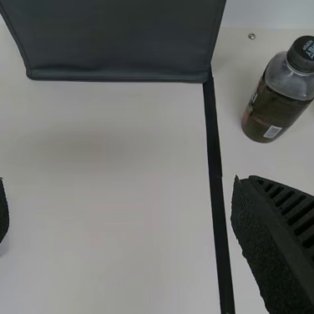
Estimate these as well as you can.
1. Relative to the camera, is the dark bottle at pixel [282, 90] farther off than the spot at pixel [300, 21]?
No
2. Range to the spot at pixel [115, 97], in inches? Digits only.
20.8
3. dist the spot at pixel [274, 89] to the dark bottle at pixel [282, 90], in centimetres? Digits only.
0.9
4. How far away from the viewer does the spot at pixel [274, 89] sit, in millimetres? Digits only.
403
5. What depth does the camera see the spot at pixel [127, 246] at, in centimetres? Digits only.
42.5
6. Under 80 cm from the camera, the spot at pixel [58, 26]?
Yes
